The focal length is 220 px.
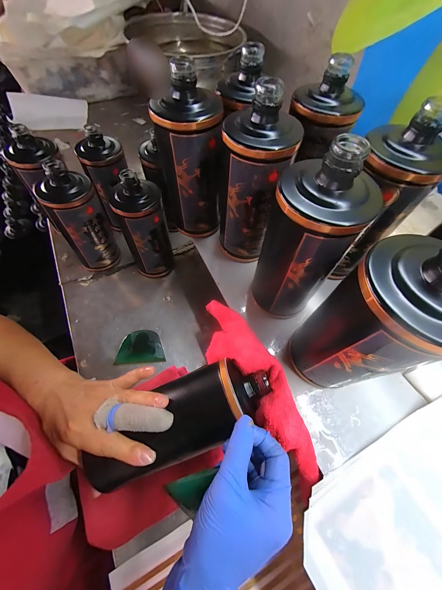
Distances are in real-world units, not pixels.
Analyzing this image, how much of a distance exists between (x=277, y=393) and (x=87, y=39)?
102.1cm

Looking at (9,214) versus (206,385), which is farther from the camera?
(9,214)

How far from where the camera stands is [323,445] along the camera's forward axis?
231mm

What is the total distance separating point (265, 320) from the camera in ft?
0.989

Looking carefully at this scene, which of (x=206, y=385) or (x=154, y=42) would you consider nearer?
(x=206, y=385)

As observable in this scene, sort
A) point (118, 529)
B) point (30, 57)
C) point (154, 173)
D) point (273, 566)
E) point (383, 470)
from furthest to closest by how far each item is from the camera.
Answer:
point (30, 57), point (154, 173), point (273, 566), point (118, 529), point (383, 470)

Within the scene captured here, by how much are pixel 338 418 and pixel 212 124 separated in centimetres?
34.7

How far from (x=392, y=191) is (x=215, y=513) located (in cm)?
31.2

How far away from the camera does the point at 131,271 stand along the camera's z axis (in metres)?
0.470

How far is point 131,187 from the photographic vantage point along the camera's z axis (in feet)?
1.058

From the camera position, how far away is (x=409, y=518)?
204 millimetres

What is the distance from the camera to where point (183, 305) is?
17.36 inches

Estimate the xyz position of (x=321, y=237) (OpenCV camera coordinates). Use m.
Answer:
(0.077, -0.044, 0.169)

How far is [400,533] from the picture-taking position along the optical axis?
0.651ft

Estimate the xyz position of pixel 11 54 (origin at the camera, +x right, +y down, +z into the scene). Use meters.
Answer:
(-0.615, -0.706, 0.648)

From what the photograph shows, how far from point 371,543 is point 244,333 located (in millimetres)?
214

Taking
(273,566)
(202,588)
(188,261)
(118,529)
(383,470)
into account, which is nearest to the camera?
(202,588)

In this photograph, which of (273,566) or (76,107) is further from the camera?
(76,107)

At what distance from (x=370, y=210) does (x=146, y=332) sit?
1.178ft

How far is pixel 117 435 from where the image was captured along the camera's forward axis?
8.21 inches

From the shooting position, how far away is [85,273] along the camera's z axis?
456mm

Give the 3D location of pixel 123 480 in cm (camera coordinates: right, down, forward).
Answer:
(-10.1, 19.3, 22.9)

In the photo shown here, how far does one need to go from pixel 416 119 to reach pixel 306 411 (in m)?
0.293
